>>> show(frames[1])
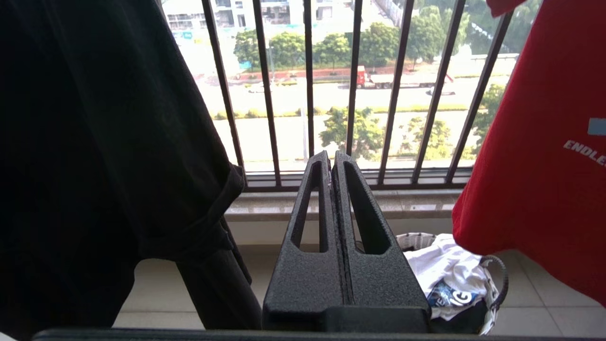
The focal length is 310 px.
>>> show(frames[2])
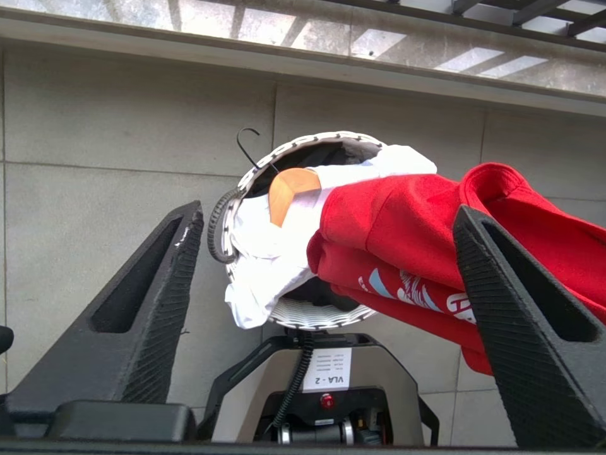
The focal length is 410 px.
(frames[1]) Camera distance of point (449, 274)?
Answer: 87.9 cm
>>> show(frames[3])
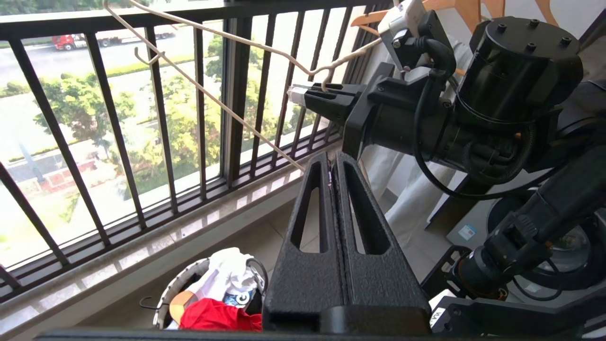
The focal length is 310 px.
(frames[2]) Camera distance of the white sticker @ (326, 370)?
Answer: 88.7 cm
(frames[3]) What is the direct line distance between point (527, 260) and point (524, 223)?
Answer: 8.1 cm
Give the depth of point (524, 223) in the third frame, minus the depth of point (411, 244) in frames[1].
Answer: -45.1 cm
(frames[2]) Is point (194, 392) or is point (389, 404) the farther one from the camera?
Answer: point (194, 392)
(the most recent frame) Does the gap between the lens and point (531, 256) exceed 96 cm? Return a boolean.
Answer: false
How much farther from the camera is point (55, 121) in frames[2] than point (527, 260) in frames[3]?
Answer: 39.6 cm
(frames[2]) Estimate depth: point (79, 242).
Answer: 100.0 cm
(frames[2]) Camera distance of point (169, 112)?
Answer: 101.6 cm
